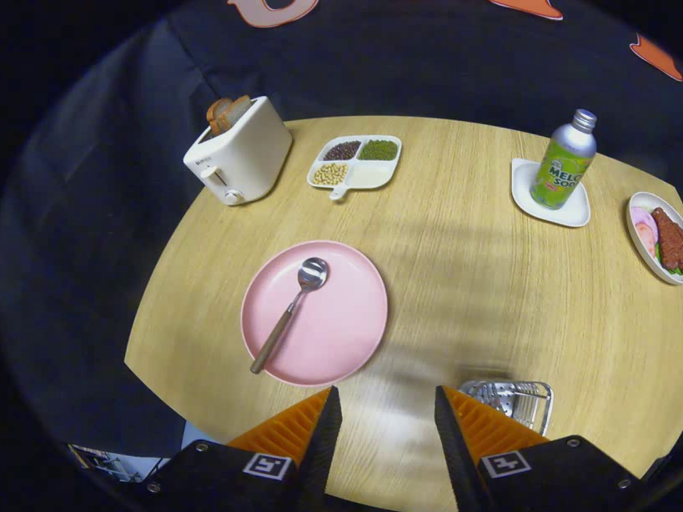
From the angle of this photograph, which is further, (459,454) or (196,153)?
(196,153)

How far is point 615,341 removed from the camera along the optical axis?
19.2 centimetres

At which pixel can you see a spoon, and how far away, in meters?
(289, 309), 0.338 meters

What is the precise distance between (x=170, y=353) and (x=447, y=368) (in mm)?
470

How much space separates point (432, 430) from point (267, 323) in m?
0.27

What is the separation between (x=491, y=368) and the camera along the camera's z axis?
9.85 inches

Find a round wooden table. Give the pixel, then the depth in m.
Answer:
[481,305], 0.290 m

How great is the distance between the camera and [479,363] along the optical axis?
0.26m

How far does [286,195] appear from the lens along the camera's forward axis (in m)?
0.49

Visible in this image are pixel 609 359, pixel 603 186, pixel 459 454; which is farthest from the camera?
pixel 603 186

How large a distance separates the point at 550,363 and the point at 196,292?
559mm

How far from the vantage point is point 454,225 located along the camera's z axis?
355mm

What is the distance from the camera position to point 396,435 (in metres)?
0.24

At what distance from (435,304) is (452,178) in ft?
0.80

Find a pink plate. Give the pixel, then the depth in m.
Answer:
[340, 338], 0.318 m

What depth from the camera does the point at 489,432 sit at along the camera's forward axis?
0.07 m

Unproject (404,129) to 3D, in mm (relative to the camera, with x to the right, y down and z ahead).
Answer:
(118, -306, 505)

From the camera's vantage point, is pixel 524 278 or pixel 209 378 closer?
pixel 524 278

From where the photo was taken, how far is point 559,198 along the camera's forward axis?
0.28 m

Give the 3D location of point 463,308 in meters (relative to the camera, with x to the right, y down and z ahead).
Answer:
(0.144, 0.070, 0.297)

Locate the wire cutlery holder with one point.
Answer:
(514, 399)
